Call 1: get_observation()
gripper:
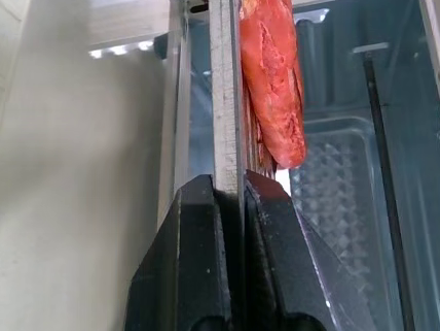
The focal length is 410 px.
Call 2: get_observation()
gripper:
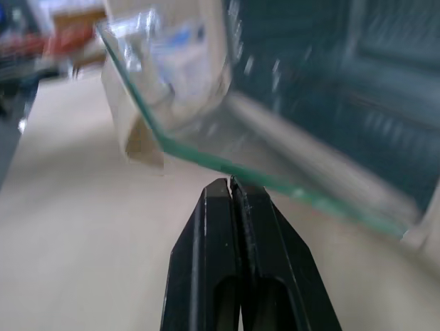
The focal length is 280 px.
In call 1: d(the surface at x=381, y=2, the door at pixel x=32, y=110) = 0.221 m
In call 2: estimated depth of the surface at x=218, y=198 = 0.073 m
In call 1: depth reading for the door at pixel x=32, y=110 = 0.205 m
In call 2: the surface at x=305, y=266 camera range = 0.061 m
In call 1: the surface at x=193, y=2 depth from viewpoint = 0.271 m
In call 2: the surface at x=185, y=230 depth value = 0.068 m
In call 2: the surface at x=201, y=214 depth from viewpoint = 0.069 m
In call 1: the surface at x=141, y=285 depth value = 0.063 m
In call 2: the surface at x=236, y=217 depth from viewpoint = 0.073 m
